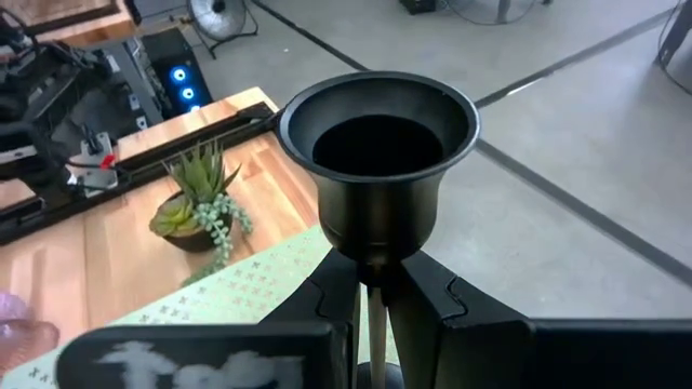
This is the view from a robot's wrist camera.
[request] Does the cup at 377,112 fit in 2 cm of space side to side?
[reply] No
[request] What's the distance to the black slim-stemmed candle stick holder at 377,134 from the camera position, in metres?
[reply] 0.096
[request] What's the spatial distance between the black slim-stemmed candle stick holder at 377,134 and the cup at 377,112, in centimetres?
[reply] 0.6
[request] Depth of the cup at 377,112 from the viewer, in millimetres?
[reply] 94
